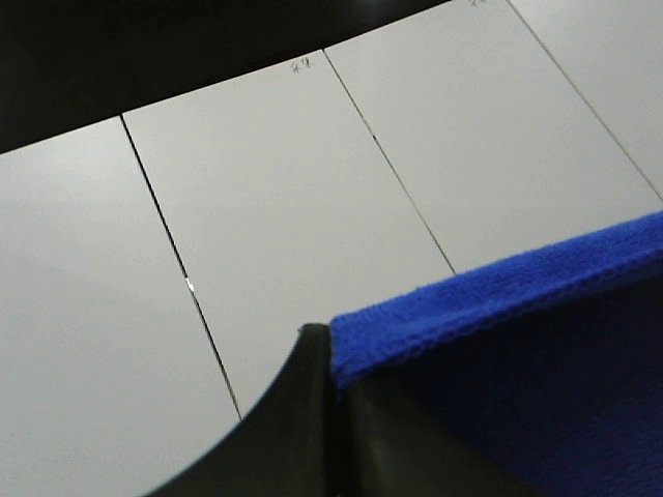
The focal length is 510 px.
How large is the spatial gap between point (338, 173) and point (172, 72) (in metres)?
0.623

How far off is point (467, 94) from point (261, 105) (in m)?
0.402

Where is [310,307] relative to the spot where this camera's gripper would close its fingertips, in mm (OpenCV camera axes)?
(-30, 95, 678)

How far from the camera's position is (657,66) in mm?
1072

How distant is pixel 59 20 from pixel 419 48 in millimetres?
929

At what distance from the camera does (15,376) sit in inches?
29.04

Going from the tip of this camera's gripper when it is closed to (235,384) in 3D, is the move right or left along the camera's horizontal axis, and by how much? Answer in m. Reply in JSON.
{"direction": "left", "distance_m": 0.136}

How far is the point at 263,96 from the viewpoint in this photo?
3.152ft

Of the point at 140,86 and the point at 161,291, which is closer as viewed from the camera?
the point at 161,291

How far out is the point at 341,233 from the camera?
0.857m

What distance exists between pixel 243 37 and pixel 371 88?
0.521m

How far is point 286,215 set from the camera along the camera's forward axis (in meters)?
0.863

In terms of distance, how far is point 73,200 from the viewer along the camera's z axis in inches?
33.69

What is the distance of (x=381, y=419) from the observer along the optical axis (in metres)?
0.077

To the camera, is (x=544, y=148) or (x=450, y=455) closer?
(x=450, y=455)

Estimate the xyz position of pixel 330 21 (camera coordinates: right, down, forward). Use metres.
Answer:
(0.004, -0.551, 1.384)

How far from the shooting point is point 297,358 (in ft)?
0.322

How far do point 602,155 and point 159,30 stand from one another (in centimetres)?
108.0

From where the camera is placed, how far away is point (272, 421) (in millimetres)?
77

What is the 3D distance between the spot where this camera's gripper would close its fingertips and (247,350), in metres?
0.676

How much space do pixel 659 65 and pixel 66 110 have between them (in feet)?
4.316

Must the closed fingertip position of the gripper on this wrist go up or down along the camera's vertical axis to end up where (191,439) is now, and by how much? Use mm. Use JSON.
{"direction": "down", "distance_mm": 264}

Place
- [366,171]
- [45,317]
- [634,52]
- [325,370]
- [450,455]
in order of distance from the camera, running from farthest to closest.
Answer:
[634,52] > [366,171] > [45,317] > [325,370] > [450,455]

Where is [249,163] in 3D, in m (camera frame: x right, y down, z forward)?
(-0.141, -0.111, 0.900)

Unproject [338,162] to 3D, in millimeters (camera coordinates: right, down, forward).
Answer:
(16, -115, 916)

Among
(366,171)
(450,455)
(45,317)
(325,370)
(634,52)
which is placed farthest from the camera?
(634,52)

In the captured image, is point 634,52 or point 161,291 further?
point 634,52
